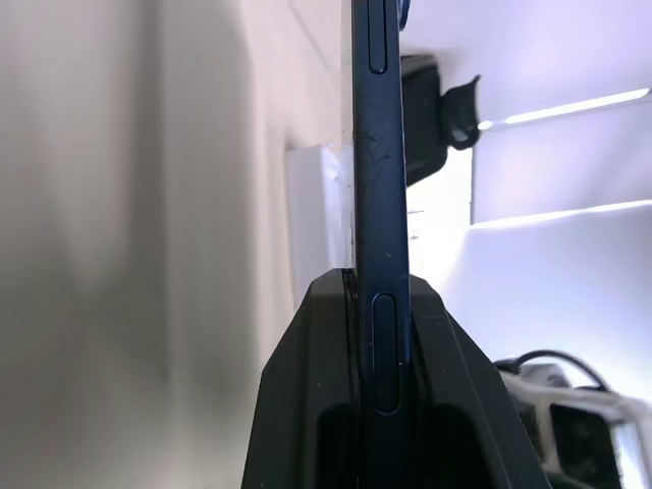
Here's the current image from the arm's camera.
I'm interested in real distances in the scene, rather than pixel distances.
The segment joining point <363, 300> and point <329, 359> has a length of 1.1 cm.
From point <293, 72> to point <403, 271> it is 24.7 cm.
The camera sees point <329, 359> at a depth of 6.4 cm.
Of point <2, 154> and point <302, 31>, nearest the camera position is point <2, 154>.
Point <293, 72> lies at roughly 27.6 cm from the camera.
Along the camera's viewing axis, point <363, 300> is 6.4 cm out.
The estimated depth of point <403, 271> from the camera is 6.6 cm.
